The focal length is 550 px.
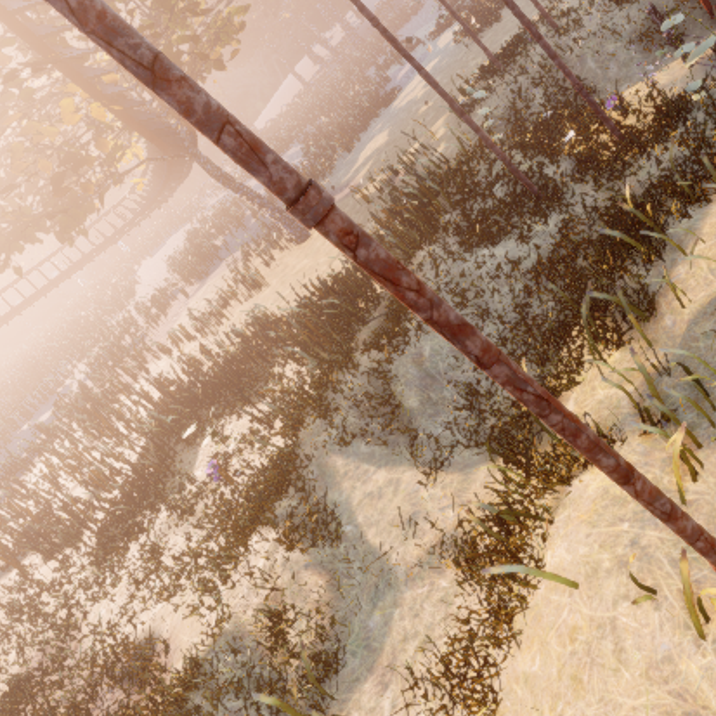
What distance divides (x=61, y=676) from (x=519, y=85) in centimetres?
1960

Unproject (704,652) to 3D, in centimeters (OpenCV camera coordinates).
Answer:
(313, 261, 526)

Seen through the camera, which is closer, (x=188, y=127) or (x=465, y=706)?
(x=465, y=706)

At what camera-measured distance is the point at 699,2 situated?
12.3m

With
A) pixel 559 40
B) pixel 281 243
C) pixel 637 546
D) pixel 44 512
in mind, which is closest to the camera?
pixel 637 546

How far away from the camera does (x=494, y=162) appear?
46.5 feet

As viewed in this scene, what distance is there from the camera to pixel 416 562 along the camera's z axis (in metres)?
9.24

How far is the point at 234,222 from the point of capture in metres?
37.0

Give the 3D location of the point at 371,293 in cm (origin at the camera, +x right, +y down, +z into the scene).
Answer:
(40, -179, 1475)

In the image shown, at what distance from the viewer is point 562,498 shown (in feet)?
24.1

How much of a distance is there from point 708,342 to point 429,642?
5553 millimetres

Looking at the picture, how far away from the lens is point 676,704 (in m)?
5.15

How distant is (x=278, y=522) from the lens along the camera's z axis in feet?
35.9

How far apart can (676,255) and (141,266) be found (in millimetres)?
48675

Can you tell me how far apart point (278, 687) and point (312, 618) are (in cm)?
110

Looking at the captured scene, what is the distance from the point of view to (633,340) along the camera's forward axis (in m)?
8.84

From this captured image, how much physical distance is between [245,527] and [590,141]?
11.7m

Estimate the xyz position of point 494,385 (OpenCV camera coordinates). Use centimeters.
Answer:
(259, 46, 1048)

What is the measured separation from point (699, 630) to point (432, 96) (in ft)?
79.4

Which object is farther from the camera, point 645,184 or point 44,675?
point 44,675

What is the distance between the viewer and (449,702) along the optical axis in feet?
24.5

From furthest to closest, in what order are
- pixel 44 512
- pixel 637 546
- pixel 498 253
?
pixel 44 512, pixel 498 253, pixel 637 546
